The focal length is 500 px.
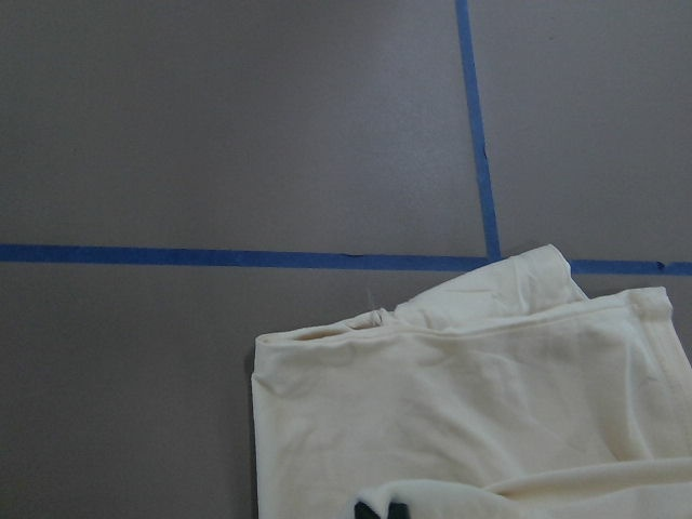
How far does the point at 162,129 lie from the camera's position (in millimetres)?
319

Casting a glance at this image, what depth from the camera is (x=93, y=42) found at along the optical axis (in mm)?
326

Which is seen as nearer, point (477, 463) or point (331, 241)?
point (477, 463)

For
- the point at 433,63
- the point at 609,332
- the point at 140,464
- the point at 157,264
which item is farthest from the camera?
the point at 433,63

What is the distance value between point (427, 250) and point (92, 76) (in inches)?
9.53

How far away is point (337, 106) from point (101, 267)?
0.602 ft

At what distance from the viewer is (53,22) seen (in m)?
0.325

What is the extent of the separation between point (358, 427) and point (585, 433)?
14.0 cm

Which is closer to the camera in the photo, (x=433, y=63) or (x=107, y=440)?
(x=107, y=440)

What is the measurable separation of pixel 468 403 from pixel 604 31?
32.7cm

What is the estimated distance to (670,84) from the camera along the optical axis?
0.406 m

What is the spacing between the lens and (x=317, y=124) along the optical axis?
33.9cm

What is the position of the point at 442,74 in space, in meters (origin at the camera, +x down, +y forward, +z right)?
(-0.138, 0.369, 0.070)

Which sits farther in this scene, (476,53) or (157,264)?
(476,53)

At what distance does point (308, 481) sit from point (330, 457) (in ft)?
0.054

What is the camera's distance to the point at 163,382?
0.916ft

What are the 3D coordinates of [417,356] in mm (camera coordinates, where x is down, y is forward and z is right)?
(54, 290, 41)

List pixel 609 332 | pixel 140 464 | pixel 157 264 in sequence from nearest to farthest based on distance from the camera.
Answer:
pixel 140 464
pixel 157 264
pixel 609 332

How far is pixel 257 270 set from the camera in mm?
306

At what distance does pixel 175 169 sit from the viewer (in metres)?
0.314

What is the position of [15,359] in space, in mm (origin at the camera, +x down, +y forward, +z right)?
(52, 269, -178)

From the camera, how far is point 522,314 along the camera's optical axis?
30.9cm

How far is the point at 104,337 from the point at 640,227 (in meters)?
0.364
